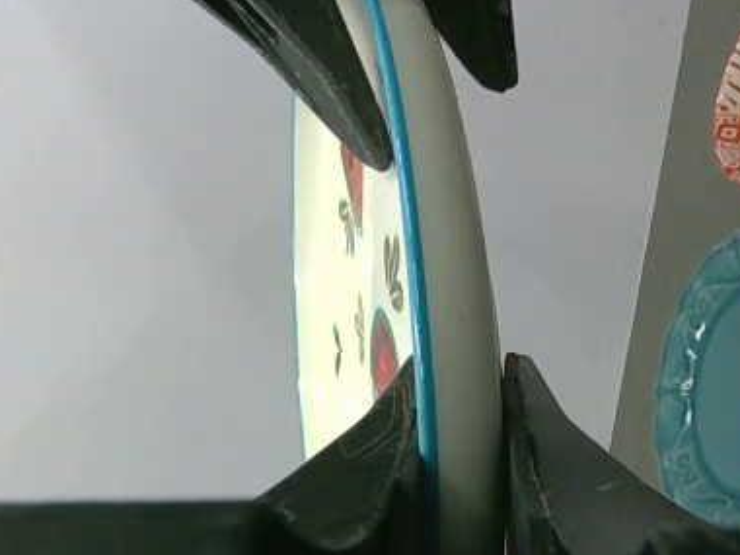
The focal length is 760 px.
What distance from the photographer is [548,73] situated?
26.80 inches

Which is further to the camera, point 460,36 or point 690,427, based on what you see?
point 690,427

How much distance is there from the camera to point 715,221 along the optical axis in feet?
1.82

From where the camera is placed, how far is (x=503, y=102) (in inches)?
26.75

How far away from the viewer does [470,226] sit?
0.10 metres

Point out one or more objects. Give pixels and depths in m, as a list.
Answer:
- plate (343,275): 0.250 m

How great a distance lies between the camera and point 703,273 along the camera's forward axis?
51.6cm

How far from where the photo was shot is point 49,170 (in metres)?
0.66

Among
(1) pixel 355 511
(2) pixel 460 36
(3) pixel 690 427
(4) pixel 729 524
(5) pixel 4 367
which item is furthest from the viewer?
(5) pixel 4 367

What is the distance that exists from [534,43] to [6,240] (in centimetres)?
48.1

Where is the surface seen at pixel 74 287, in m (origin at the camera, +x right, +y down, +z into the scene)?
(-0.242, 0.008, 0.663)

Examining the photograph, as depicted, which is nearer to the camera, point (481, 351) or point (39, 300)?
point (481, 351)

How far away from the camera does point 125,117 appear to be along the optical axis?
0.66 m

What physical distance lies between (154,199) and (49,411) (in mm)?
195

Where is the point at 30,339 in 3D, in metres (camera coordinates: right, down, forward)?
(-0.276, 0.051, 0.661)

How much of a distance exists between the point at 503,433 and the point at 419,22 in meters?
0.07

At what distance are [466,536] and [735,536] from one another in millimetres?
65

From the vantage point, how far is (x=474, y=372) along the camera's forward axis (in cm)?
9.9
